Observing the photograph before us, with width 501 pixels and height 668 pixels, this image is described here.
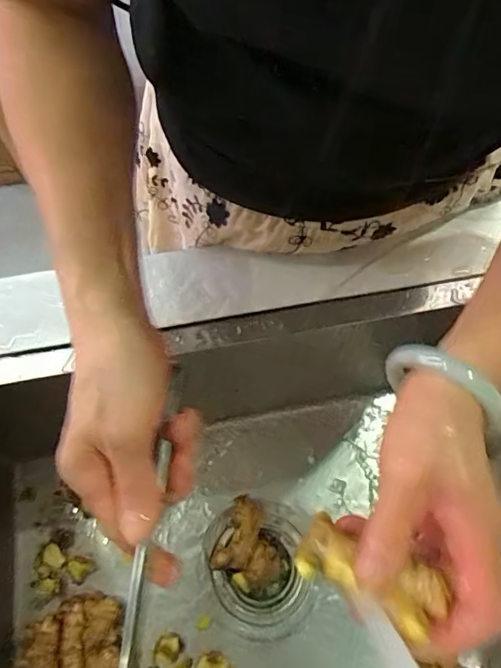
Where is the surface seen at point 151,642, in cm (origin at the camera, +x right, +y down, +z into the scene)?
(-10.2, 32.0, 49.4)

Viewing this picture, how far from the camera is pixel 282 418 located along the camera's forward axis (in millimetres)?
590

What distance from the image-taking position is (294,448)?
1.899 feet

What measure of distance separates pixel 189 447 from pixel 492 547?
0.160m

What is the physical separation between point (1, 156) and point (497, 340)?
64.86 inches

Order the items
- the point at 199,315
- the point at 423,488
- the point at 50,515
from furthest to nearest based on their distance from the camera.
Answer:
the point at 50,515
the point at 199,315
the point at 423,488

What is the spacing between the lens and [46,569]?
20.44 inches

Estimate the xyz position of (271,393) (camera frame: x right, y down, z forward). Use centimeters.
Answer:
(2.6, 7.4, 60.1)

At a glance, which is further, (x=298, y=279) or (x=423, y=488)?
(x=298, y=279)

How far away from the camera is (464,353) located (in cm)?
27.8

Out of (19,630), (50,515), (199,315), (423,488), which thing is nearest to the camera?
(423,488)

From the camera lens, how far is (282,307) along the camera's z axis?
16.49 inches

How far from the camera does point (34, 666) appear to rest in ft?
1.524

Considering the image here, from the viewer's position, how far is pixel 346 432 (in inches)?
22.87

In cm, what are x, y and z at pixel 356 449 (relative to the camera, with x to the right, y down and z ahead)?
(12.8, 13.9, 57.5)

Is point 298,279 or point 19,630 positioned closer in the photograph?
point 298,279

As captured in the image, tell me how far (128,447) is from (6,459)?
0.386m

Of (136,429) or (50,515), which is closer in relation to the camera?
(136,429)

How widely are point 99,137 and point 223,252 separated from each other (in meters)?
0.164

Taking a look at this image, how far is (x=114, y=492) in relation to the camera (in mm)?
245

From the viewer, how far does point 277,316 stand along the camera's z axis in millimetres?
414

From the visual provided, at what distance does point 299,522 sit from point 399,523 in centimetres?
34.4

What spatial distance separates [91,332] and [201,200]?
0.193 meters
